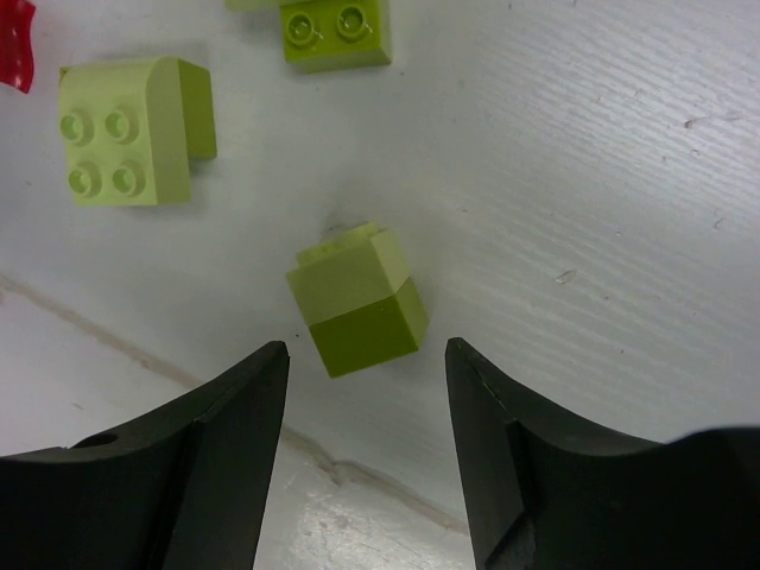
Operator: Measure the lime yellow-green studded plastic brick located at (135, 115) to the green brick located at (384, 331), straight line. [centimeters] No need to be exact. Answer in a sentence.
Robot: I get 10 cm.
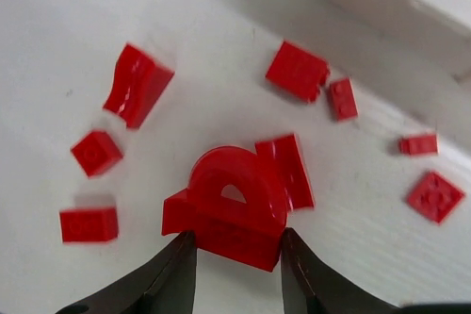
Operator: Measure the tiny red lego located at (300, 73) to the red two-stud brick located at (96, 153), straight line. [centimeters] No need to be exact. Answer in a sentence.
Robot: I get 10 cm.
